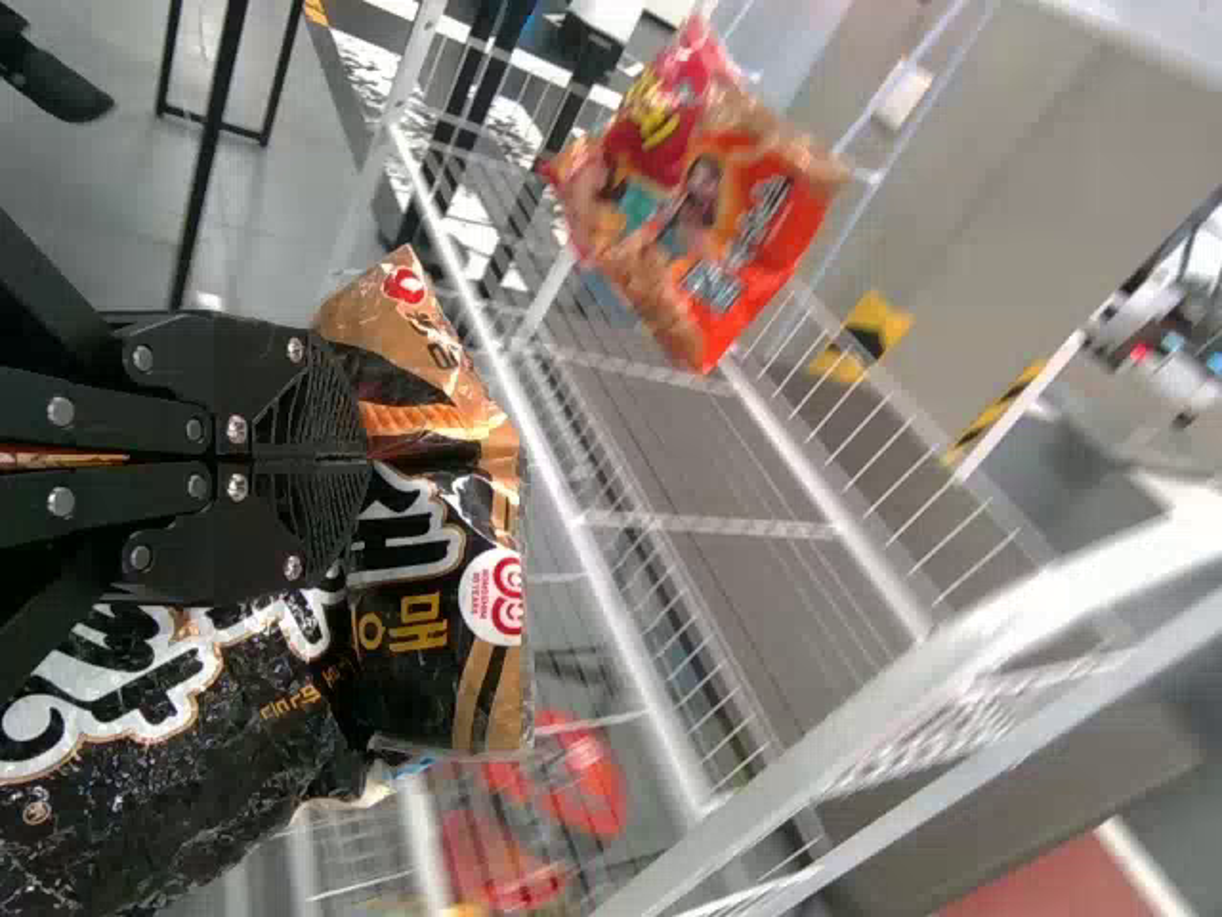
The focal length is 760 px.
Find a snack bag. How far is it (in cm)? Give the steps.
Pixel: (697, 201)
Edges: (614, 280), (776, 118)
Size in pixels = sqrt((776 - 614)^2 + (280 - 118)^2) = 229 px
True size: about 19.3 cm
Distance from the camera = focal length * true size / size in pixels = 760 * 19.3 / 229 = 64.1 cm
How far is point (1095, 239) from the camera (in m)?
1.762
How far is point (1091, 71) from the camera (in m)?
1.406
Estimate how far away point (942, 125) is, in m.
1.616
